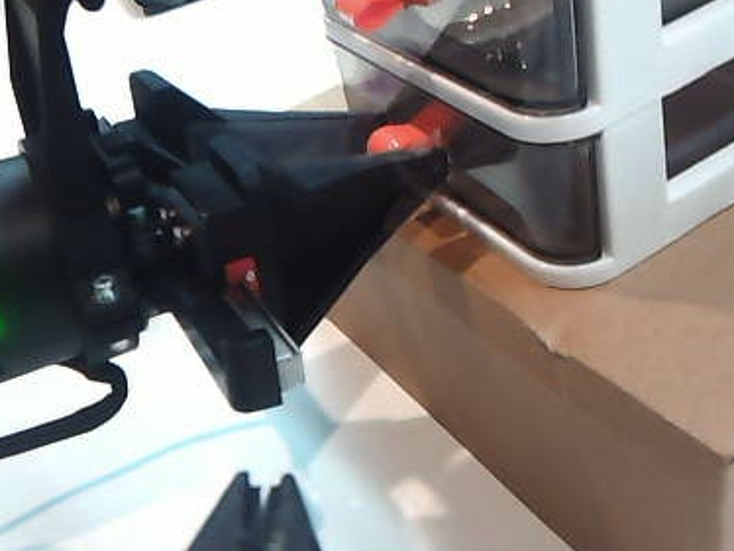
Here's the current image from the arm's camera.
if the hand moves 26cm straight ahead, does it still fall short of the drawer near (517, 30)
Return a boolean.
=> false
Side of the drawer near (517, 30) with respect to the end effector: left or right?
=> To bring the tool in line with the drawer near (517, 30), nudge it right.
